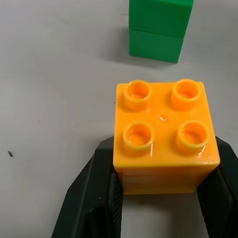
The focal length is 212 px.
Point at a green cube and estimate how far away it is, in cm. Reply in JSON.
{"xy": [159, 26], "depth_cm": 11.7}
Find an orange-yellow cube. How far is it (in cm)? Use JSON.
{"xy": [162, 140], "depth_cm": 7.0}
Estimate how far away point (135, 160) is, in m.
0.067
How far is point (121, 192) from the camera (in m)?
0.087
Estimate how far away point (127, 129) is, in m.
0.068
